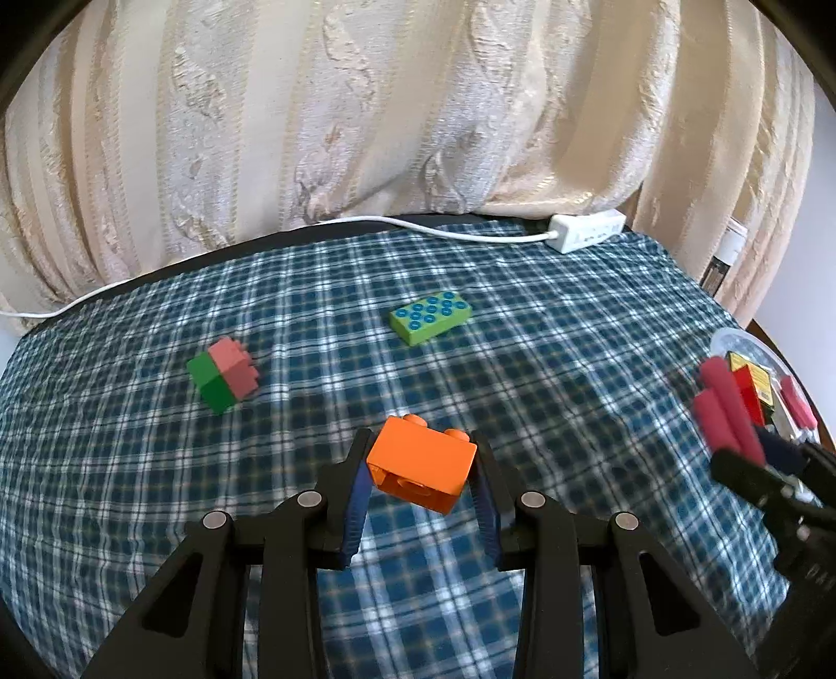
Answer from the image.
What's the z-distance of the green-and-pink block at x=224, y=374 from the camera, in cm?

18.2

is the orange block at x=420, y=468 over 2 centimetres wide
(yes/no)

yes

